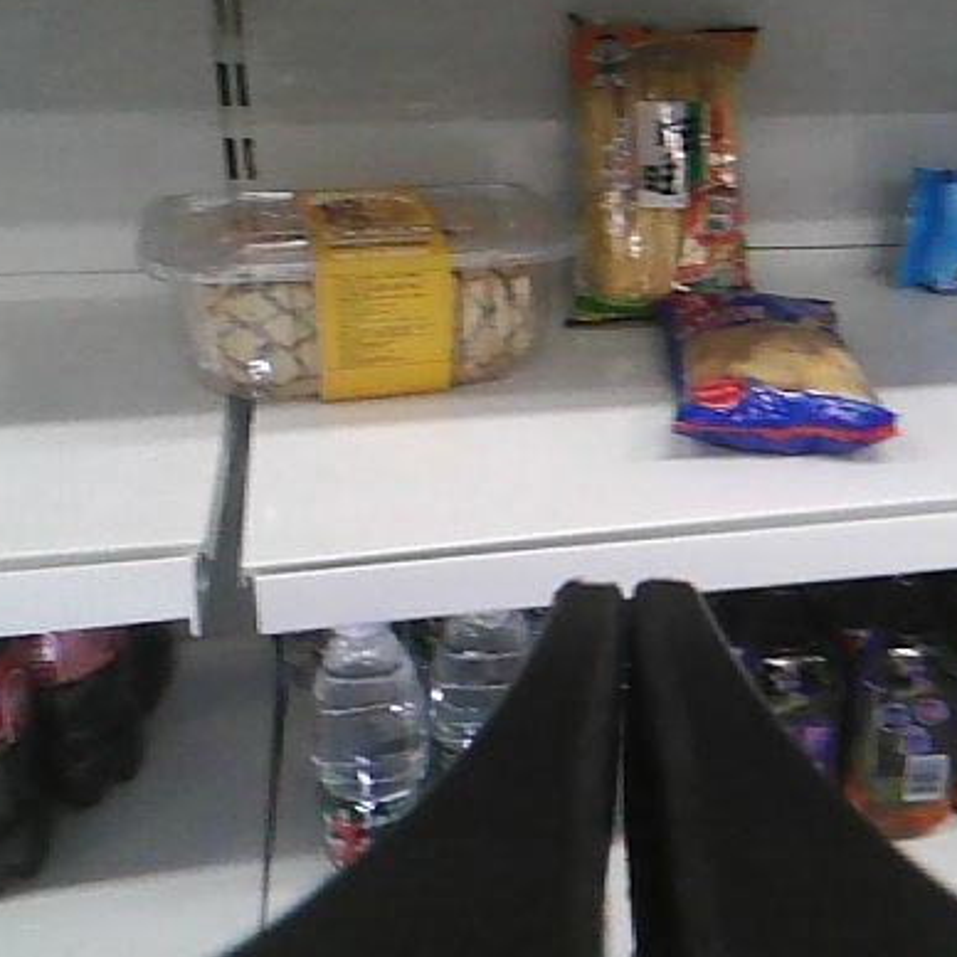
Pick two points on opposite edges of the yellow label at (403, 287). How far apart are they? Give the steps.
Physical size ≈ 7.1 cm
Edge pixels: (317, 298), (452, 282)
Size in pixels = √((452 - 317)² + (298 - 282)²) = 136 px
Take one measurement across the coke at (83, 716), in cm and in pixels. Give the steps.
Physical size ≈ 6.8 cm
Edge pixels: (35, 723), (136, 709)
Size in pixels = √((136 - 35)² + (723 - 709)²) = 102 px
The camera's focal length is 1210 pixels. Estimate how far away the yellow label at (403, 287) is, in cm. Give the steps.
Distance from the camera = focal length × physical size / size in pixels = 1210 × 7.1 / 136 = 63.2 cm
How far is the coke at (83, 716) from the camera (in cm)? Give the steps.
Distance from the camera = focal length × physical size / size in pixels = 1210 × 6.8 / 102 = 80.7 cm
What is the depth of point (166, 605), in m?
0.54
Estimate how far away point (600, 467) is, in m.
0.63
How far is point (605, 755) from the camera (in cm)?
8.5
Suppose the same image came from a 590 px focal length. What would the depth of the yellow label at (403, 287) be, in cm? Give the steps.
Distance from the camera = focal length × physical size / size in pixels = 590 × 7.1 / 136 = 30.8 cm
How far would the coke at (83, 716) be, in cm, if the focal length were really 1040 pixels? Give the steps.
Distance from the camera = focal length × physical size / size in pixels = 1040 × 6.8 / 102 = 69.3 cm
